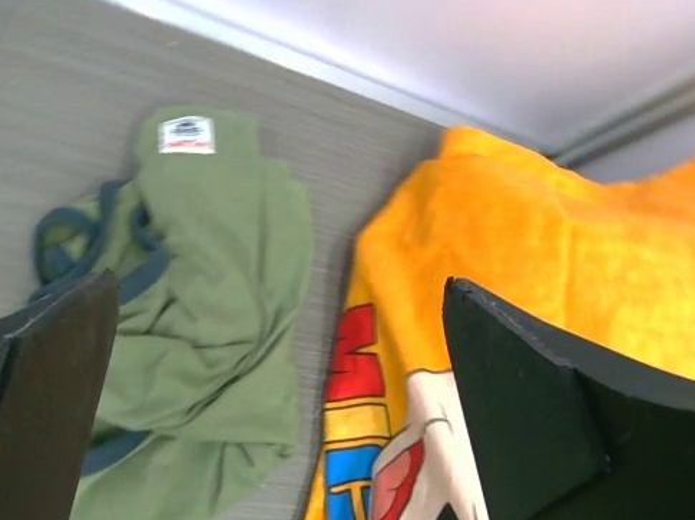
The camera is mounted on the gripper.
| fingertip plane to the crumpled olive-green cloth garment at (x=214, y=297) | 6 in |
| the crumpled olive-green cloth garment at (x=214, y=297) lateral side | Left |
